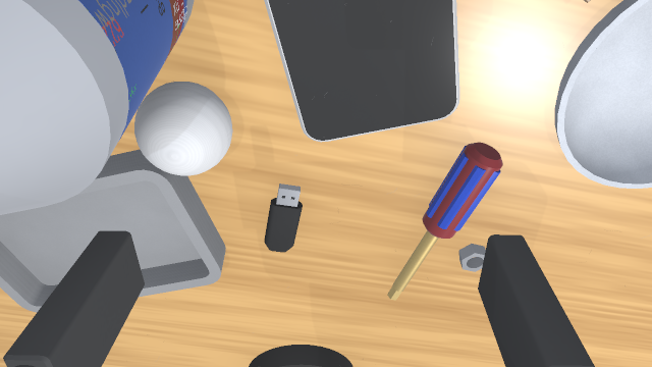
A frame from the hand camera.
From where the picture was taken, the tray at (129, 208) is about 27 centimetres away.
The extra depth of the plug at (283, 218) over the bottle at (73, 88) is 16 centimetres.
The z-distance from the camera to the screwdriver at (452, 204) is 25 centimetres.
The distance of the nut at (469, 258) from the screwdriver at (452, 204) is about 6 centimetres.
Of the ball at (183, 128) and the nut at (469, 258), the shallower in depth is the ball.
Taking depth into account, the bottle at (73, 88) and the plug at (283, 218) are 17 centimetres apart.
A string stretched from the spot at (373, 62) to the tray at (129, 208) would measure 16 centimetres.
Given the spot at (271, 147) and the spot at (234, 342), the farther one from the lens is the spot at (234, 342).
